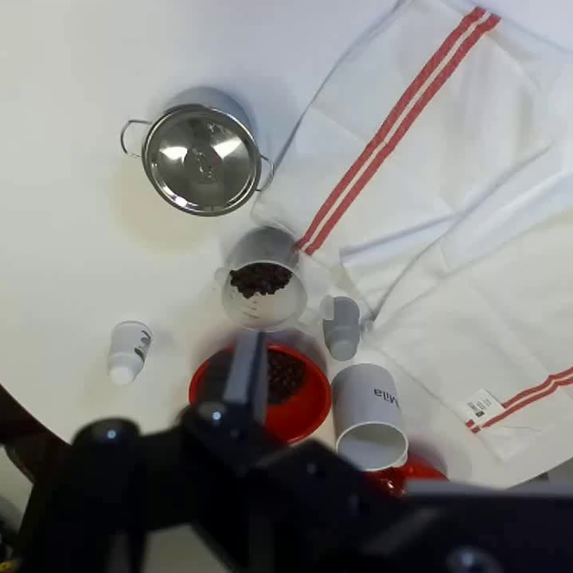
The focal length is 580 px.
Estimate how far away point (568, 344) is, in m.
0.718
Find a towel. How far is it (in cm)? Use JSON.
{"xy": [512, 294], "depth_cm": 67.3}
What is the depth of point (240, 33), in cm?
51.3
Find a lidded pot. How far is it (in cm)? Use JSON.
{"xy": [201, 164], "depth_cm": 50.5}
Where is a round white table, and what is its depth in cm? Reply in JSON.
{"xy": [17, 159], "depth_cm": 56.9}
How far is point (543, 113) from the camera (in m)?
0.556
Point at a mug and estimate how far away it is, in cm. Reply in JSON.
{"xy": [366, 398], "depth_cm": 67.9}
